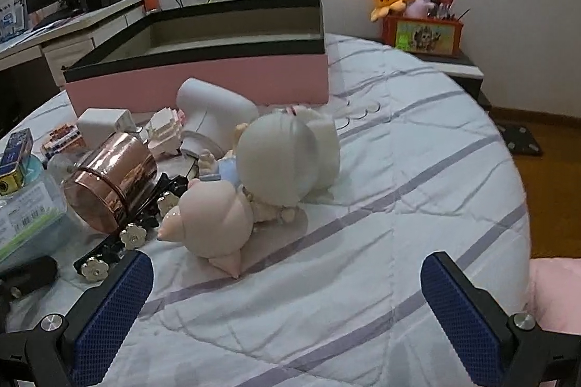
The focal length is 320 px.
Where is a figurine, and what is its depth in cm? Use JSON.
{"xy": [211, 219], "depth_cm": 14.1}
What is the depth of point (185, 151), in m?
0.203
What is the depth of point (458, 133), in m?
0.221
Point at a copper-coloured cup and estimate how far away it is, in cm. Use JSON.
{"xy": [113, 181], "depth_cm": 16.8}
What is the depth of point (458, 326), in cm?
7.7
